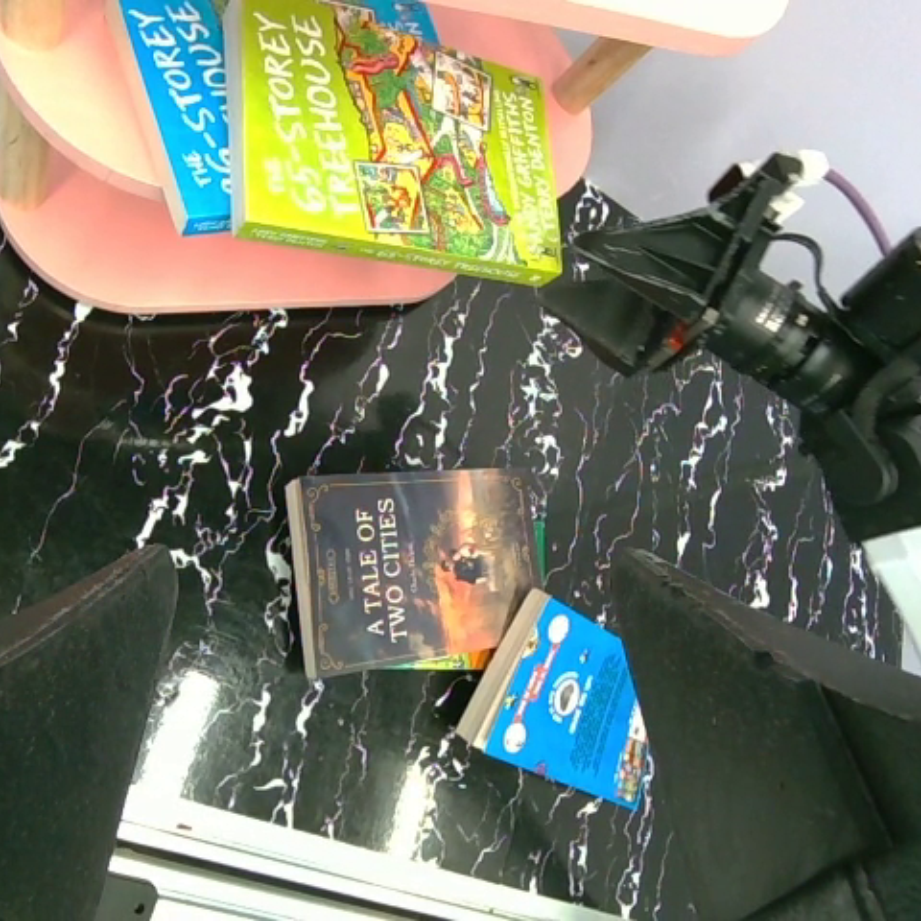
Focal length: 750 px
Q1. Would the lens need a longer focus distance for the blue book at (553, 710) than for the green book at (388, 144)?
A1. yes

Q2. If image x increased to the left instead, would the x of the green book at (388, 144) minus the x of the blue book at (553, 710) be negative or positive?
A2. positive

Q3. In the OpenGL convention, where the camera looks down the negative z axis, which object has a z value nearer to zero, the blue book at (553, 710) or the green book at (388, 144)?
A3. the green book

